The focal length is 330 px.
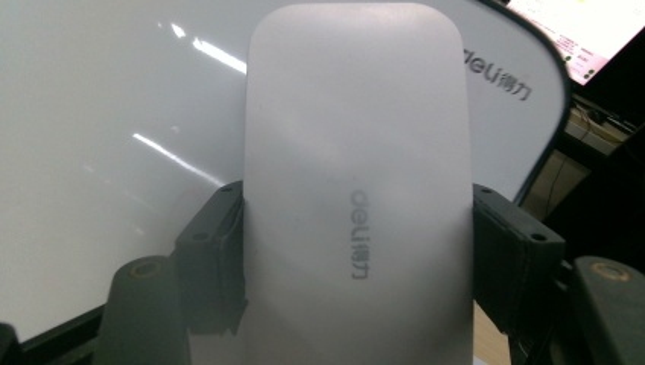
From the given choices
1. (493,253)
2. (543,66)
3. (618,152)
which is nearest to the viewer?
(493,253)

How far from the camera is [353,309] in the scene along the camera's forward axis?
8.2cm

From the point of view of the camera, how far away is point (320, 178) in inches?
3.30

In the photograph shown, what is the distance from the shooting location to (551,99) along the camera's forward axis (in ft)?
0.385

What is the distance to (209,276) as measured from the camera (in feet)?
0.230

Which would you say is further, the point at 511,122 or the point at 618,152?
the point at 618,152

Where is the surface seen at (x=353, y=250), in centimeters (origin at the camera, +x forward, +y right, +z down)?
(8.2, 0.8, 1.7)

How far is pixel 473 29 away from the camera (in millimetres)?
119

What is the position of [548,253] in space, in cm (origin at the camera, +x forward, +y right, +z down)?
(6.7, 4.6, 1.5)

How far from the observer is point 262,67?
8.9 cm

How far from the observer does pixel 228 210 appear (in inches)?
3.17

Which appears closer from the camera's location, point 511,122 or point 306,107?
point 306,107

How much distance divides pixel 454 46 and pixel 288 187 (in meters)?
0.059

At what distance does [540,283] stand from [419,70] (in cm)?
5.8

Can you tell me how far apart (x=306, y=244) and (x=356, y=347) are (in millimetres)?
29

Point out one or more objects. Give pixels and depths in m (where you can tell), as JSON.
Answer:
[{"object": "white eraser", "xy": [353, 189], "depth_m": 0.084}, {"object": "whiteboard", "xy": [114, 152]}]

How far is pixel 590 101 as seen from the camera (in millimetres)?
1446
